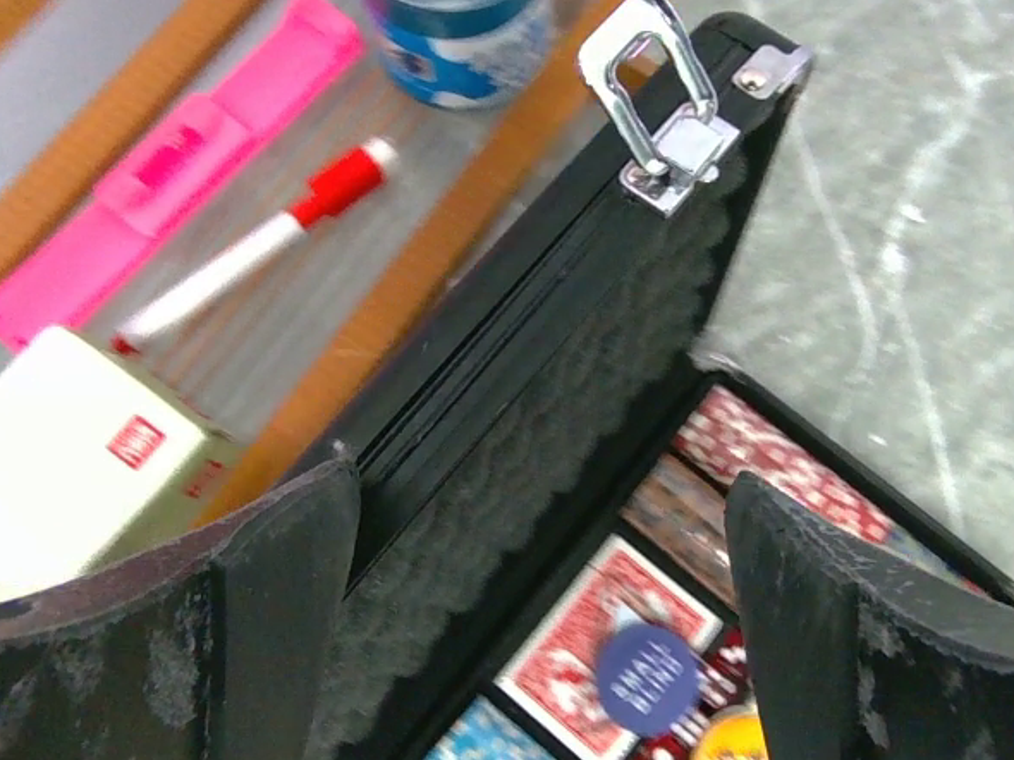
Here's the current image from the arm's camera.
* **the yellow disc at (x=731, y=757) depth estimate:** 33.1 cm
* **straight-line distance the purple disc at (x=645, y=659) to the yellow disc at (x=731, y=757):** 5.7 cm
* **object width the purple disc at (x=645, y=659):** 4.6 cm
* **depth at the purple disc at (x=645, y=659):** 33.9 cm
